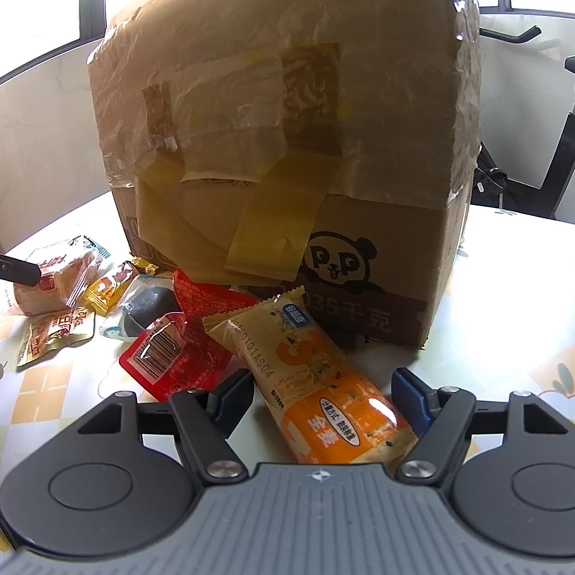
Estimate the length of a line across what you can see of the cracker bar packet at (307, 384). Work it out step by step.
True span: about 3.6 cm
Endpoints: (269, 411), (346, 358)
Apparent span = sqrt((346 - 269)^2 + (411 - 358)^2) = 93 px
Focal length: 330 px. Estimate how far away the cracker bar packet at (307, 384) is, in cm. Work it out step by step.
Distance from the camera = focal length * true span / apparent span = 330 * 3.6 / 93 = 12.8 cm
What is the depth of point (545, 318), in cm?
19.5
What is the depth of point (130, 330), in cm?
20.1
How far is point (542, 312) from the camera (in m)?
0.200
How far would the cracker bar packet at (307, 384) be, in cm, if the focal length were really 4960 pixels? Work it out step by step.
Distance from the camera = focal length * true span / apparent span = 4960 * 3.6 / 93 = 192.0 cm
